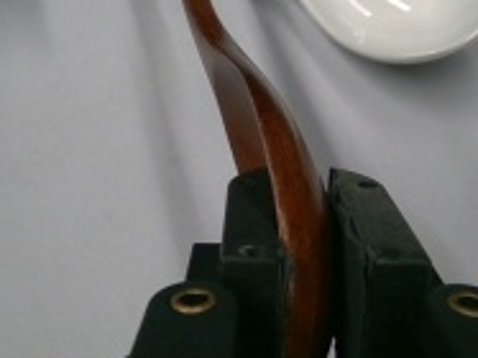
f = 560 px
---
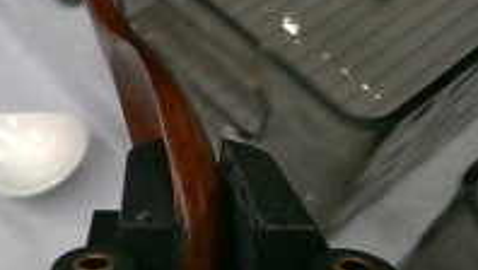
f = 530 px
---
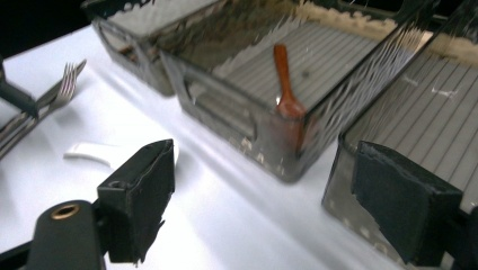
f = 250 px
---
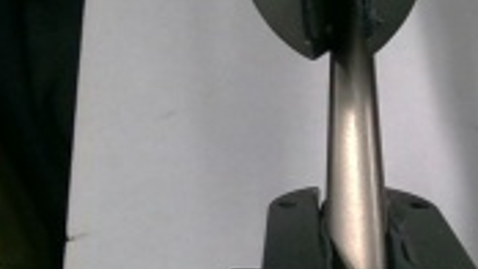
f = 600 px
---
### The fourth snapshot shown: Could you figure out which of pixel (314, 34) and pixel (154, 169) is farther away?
Of pixel (314, 34) and pixel (154, 169), the one farther from the camera is pixel (154, 169).

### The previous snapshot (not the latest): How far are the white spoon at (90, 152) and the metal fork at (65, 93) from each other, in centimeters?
The distance from the white spoon at (90, 152) to the metal fork at (65, 93) is 13.7 centimetres.

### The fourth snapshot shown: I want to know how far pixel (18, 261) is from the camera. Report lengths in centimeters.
The range from the camera to pixel (18, 261) is 22.4 centimetres.

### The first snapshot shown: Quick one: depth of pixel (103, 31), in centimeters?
Pixel (103, 31) lies at roughly 19.7 centimetres from the camera.

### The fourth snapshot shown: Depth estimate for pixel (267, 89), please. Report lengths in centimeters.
Along the camera's viewing axis, pixel (267, 89) is 17.7 centimetres out.

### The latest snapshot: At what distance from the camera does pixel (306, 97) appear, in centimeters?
Relative to the camera, pixel (306, 97) sits at a depth of 17.2 centimetres.

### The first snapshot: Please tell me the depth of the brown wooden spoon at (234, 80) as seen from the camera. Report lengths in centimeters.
The estimated depth of the brown wooden spoon at (234, 80) from the camera is 11.4 centimetres.

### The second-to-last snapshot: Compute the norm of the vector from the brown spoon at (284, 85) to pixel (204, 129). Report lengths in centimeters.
The 3D distance between the brown spoon at (284, 85) and pixel (204, 129) comes to 10.2 centimetres.

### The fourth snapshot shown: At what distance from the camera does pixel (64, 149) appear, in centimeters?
Pixel (64, 149) sits 26.7 centimetres from the camera.

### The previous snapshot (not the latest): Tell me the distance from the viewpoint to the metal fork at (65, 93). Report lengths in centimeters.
From where the picture was taken, the metal fork at (65, 93) is about 31.2 centimetres away.

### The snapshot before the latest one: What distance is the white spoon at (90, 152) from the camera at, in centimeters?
The image puts the white spoon at (90, 152) at a depth of 22.8 centimetres.

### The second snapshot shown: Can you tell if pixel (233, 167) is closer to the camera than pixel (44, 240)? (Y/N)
Y.

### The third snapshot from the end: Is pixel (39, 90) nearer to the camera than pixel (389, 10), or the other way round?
Of pixel (389, 10) and pixel (39, 90), the shallower in depth is pixel (39, 90).

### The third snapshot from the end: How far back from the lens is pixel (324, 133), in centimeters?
From where the picture was taken, pixel (324, 133) is about 15.4 centimetres away.

